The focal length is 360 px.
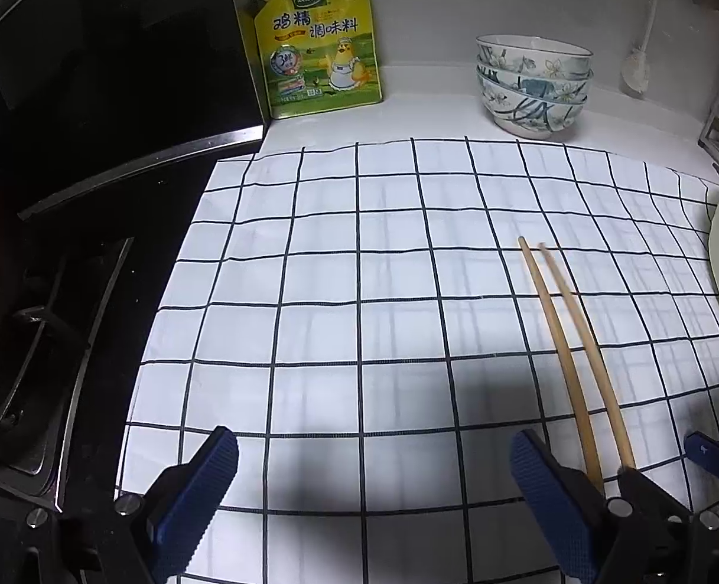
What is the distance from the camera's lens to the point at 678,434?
142 mm

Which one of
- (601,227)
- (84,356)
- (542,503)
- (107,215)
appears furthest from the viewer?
(107,215)

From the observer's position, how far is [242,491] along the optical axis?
0.499 feet

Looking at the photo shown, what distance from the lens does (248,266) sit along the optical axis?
236mm

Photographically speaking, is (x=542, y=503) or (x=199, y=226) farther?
(x=199, y=226)

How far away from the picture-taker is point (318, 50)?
13.23 inches

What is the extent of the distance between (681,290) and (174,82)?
50.7 cm

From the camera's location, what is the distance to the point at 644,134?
0.363 meters

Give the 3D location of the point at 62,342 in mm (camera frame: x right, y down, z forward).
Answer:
(-208, 28, 188)

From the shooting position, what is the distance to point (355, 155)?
291 mm

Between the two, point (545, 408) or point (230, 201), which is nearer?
point (545, 408)

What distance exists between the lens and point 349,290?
0.722ft

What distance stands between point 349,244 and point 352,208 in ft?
0.122

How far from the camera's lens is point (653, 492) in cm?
5.7

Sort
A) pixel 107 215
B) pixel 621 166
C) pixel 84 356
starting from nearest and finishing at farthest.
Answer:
pixel 84 356 → pixel 621 166 → pixel 107 215

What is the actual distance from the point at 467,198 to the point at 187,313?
0.215m

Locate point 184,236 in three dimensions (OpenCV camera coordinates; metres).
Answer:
(-0.146, -0.049, 0.275)

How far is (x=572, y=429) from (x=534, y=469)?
0.098m

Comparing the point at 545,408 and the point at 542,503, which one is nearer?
the point at 542,503

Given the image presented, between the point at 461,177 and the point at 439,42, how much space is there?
21.9 centimetres

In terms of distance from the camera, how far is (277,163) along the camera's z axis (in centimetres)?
29.7

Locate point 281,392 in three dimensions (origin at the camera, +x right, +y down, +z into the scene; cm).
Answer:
(-4.2, 5.2, 18.4)

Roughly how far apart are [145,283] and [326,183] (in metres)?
0.162
